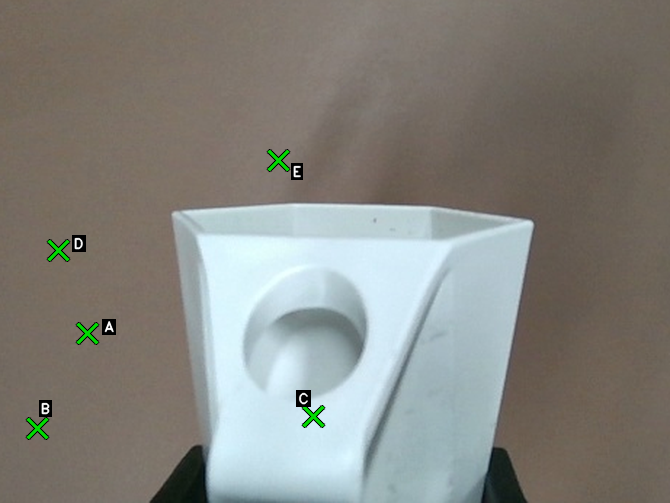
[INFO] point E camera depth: 559 mm
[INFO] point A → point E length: 238 mm
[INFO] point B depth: 518 mm
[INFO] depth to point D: 543 mm
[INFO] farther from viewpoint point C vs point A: Point A
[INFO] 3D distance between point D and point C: 508 mm
